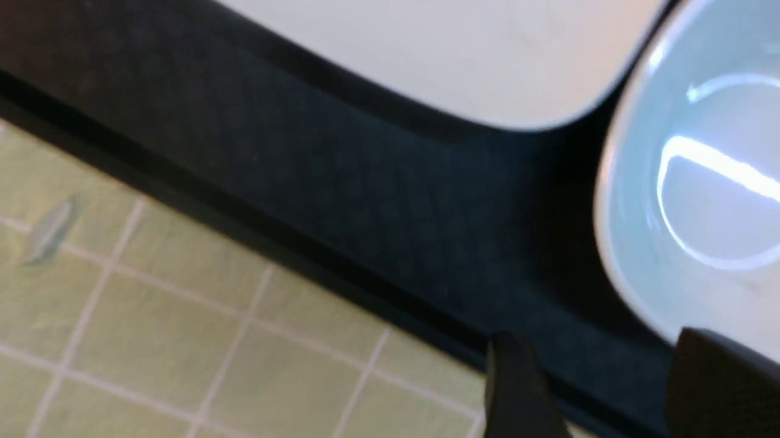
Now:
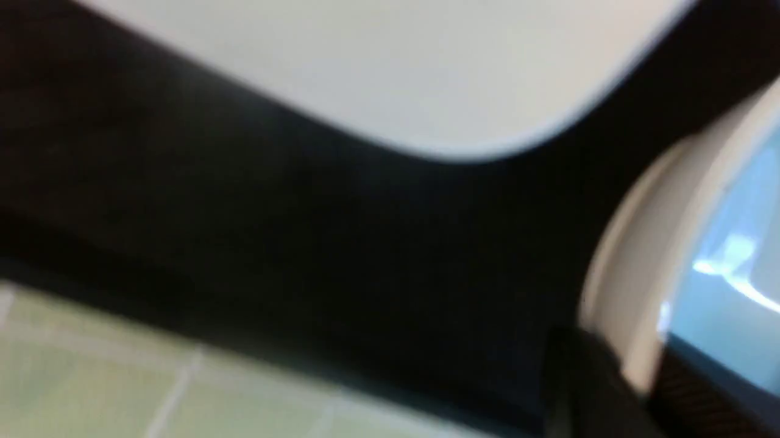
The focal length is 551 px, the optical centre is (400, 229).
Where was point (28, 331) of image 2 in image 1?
[269, 323]
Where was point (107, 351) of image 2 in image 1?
[316, 343]
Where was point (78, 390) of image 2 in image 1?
[293, 378]
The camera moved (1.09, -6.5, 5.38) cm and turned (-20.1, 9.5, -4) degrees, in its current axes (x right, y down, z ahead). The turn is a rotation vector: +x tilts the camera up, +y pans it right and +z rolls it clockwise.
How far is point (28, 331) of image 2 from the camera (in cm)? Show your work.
Match in image 1: (269, 323)
Lens distortion: small
Without the rotation = (269, 323) rotated by (20.1, -9.5, 4) degrees = (166, 114)
Parallax in y = 114 - 331 = -217 px
Pixels from centre = 114 - 229 = -115 px
Depth = (focal length × move down - pixels from centre × move ahead) / parallax = (551 × (-6.5) - (-115) × 5.38) / (-217) = (-3581.5 - (-618.7)) / (-217) = -2962.8 / (-217) = 13.7 cm
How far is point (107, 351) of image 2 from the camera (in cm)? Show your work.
Match in image 1: (316, 343)
Lens distortion: small
Without the rotation = (316, 343) rotated by (20.1, -9.5, 4) degrees = (218, 138)
Parallax in y = 138 - 351 = -213 px
Pixels from centre = 138 - 229 = -91 px
Depth = (focal length × move down - pixels from centre × move ahead) / parallax = (551 × (-6.5) - (-91) × 5.38) / (-213) = (-3581.5 - (-489.58)) / (-213) = -3091.92 / (-213) = 14.5 cm
